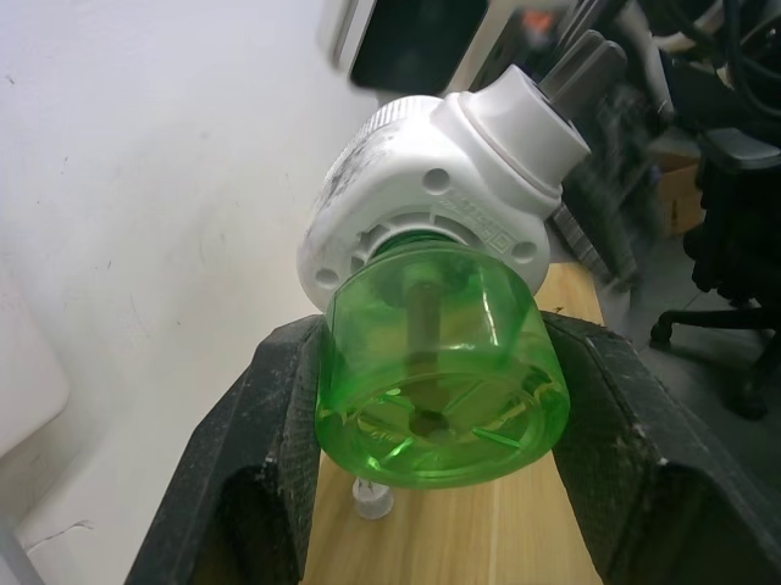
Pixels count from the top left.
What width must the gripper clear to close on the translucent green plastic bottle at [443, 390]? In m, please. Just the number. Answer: 0.040
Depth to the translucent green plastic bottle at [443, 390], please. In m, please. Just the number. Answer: 0.077
